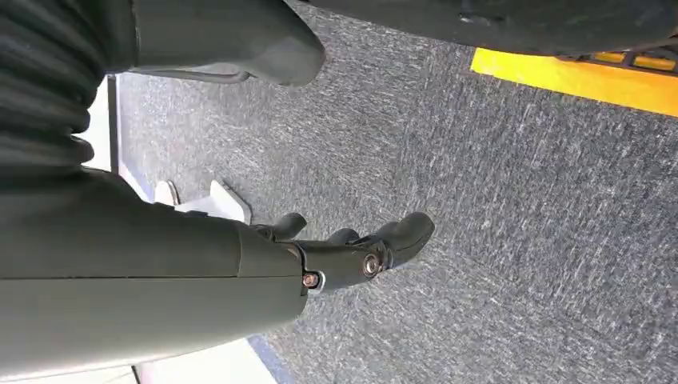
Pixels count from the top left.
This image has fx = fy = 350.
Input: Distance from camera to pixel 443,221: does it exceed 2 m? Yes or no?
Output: no
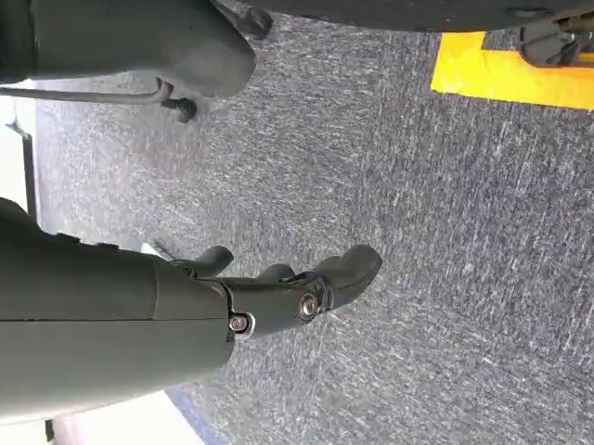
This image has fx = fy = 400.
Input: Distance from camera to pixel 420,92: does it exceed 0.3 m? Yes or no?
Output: yes
